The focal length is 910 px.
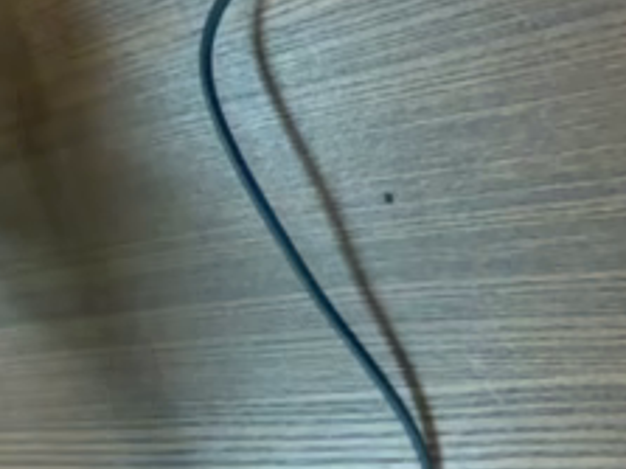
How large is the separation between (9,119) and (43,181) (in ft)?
0.089

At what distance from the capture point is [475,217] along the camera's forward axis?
0.261 metres

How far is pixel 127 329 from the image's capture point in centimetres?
34.0

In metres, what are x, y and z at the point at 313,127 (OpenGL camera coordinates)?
(0.000, 0.033, -0.278)

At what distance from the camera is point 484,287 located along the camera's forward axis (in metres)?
0.265

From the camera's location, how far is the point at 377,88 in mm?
264

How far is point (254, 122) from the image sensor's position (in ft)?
0.943

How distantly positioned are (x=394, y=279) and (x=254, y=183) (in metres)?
0.055

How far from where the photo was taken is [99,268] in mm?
338

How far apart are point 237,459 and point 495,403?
10.4 centimetres

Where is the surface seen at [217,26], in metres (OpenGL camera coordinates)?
(-0.030, 0.065, -0.284)

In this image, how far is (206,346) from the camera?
0.323m

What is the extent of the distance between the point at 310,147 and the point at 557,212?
0.252 feet

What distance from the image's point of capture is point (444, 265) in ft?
0.883

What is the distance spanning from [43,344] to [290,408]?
0.115 m

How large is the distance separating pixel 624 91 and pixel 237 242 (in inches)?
5.22

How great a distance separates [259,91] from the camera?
28.3 centimetres

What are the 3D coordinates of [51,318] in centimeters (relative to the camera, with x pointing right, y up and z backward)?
(-10.4, -3.3, -35.9)
